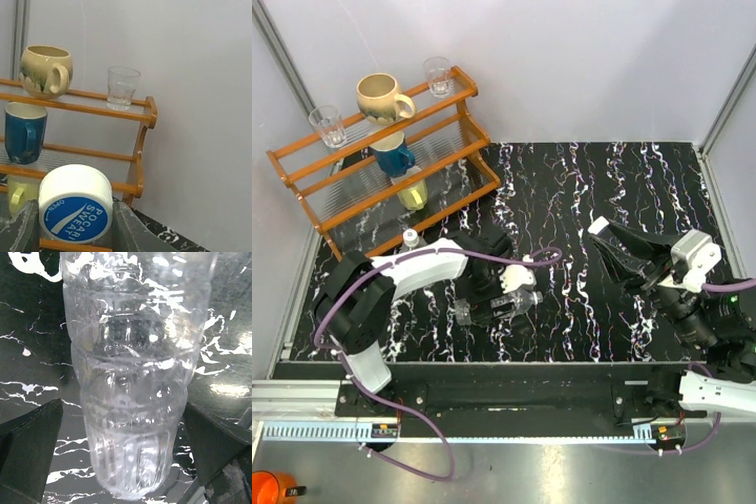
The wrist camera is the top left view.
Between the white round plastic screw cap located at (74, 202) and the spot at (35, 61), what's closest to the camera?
the white round plastic screw cap located at (74, 202)

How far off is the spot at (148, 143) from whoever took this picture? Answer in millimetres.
872mm

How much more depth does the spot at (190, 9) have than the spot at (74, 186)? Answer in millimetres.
621mm

